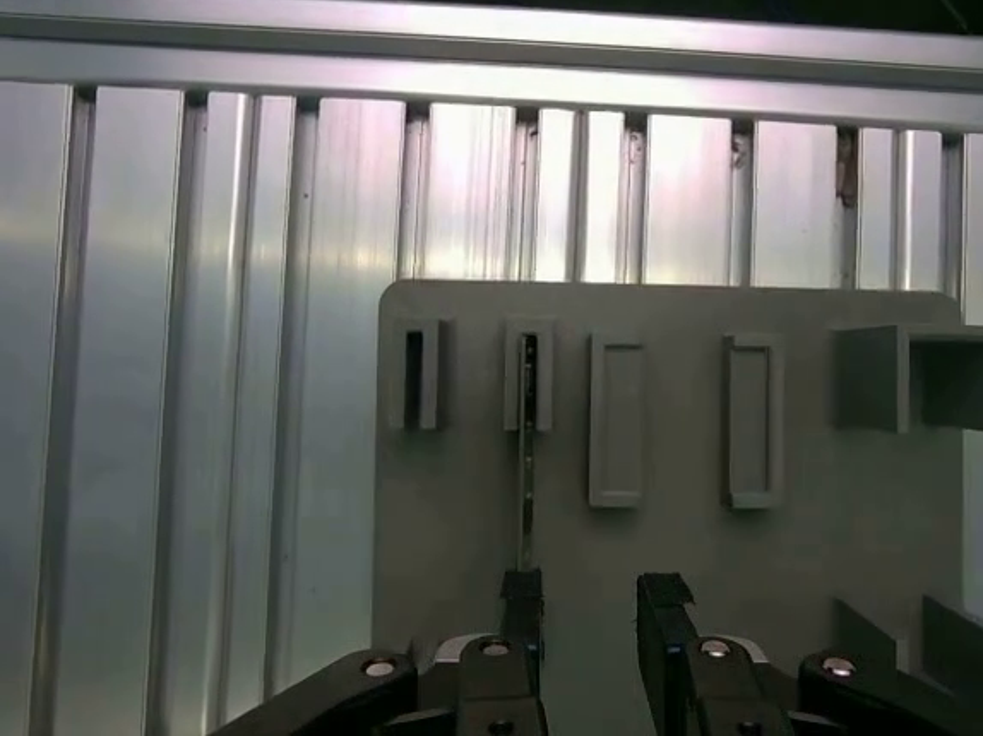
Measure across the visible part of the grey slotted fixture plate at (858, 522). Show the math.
Physical size ≈ 20.6 cm
Opposite edges: (377, 504), (961, 516)
Size in pixels = √((961 − 377)² + (516 − 504)²) = 584 px
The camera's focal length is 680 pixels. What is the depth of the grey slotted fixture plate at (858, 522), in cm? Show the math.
Depth = focal length × physical size / size in pixels = 680 × 20.6 / 584 = 24.0 cm
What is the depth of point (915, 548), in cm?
23.7
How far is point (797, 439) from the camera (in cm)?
23.7
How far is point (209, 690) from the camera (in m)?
0.23
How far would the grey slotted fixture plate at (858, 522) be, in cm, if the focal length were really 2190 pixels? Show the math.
Depth = focal length × physical size / size in pixels = 2190 × 20.6 / 584 = 77.2 cm
